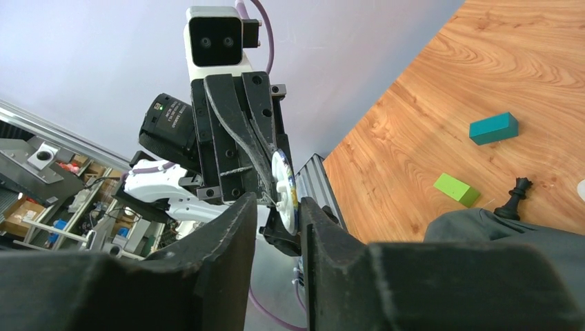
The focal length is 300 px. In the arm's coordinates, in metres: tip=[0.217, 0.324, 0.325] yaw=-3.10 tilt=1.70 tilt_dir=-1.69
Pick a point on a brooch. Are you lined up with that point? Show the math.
Brooch: at (283, 185)
Going straight down, the gripper lands at: (282, 202)
Gap right in the image ≈ 0.006 m
Gap up in the image ≈ 0.004 m
Image right, in the arm's axes = (cos(yaw), sin(yaw)) = (cos(-3.10), sin(-3.10)) = (-0.999, -0.042)
Image up, in the arm's axes = (-sin(yaw), cos(yaw)) = (0.042, -0.999)
Move = gap right · image right + gap up · image up = 0.006 · (-0.999, -0.042) + 0.004 · (0.042, -0.999) = (-0.006, -0.004) m
New position = tip + move = (0.217, 0.324) + (-0.006, -0.004) = (0.211, 0.320) m
Length of the move = √((-0.006)² + (-0.004)²) = 0.007 m
Lined up (within 0.02 m)? 0.007 < 0.02, so yes
